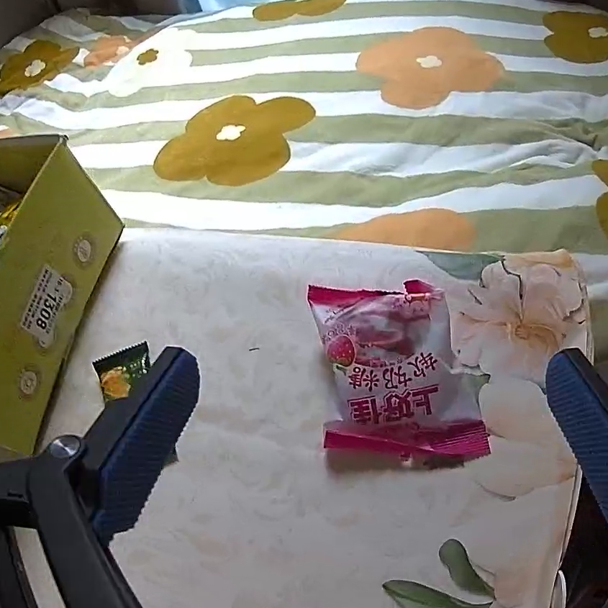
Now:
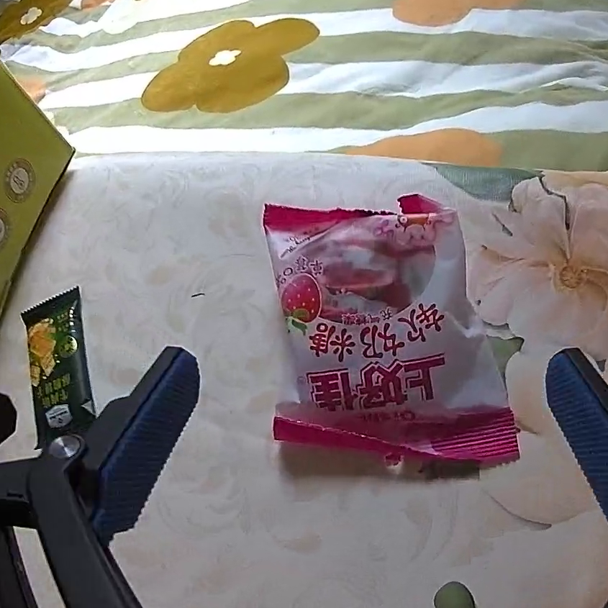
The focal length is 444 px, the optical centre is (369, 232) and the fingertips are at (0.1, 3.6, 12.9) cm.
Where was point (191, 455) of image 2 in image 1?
[257, 465]
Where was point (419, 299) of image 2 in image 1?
[421, 350]
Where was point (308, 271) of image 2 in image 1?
[345, 333]
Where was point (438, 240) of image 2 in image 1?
[432, 311]
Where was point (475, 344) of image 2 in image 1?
[458, 378]
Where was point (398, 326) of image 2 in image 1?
[407, 367]
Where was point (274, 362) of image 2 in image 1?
[318, 395]
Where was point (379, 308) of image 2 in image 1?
[394, 356]
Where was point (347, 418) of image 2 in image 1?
[374, 429]
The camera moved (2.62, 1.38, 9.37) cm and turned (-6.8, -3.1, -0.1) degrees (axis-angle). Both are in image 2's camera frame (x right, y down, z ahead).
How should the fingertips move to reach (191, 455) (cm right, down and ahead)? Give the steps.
Same point in image 1: (257, 465)
Lens distortion: too large to triangulate
Depth ≈ 18.0 cm
Right of the camera ≈ -8.5 cm
Down from the camera ≈ 10.7 cm
From the fingertips = (right, down, depth) - fingertips = (-8.5, 10.7, 18.0) - (0.1, 3.6, 12.9) = (-8.6, 7.1, 5.1) cm
Is that point where the fingertips would close? no
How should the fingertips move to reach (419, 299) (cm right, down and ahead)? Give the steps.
Same point in image 1: (421, 350)
Lens distortion: small
Corrected for the turn = (421, 350) rotated by (6.8, 3.1, 0.1) degrees = (444, 296)
Parallax in x = 444 - 419 = 25 px
Pixels from centre = 444 - 369 = 75 px
Depth = (focal length · move right - pixels from centre · move ahead) / parallax = (444 · 2.62 - 75 · 9.37) / 25 = (1163.28 - 702.75) / 25 = 460.53 / 25 = 18.4 cm
Right of the camera = (x - centre x) · depth / focal length = (419 - 369) · 18.4 / 444 = 2.1 cm
Down from the camera = (y - centre y) · depth / focal length = (299 - 232) · 18.4 / 444 = 2.8 cm
From the fingertips = (right, down, depth) - fingertips = (2.1, 2.8, 18.4) - (0.1, 3.6, 12.9) = (2.0, -0.8, 5.5) cm
Is that point where the fingertips would close? no
